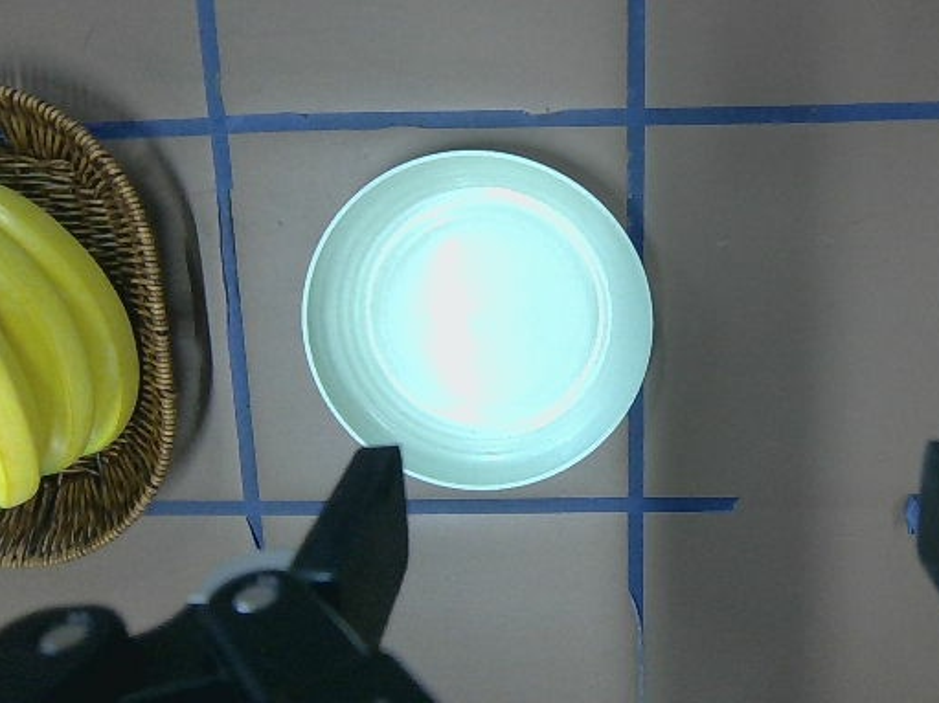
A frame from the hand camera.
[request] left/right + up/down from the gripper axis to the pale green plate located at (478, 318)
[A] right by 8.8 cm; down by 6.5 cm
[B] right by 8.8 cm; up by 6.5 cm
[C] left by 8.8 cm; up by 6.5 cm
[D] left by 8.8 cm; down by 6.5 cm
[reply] D
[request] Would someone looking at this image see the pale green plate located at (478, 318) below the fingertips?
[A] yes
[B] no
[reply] B
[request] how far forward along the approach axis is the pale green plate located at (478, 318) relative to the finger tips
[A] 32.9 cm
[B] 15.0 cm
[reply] A
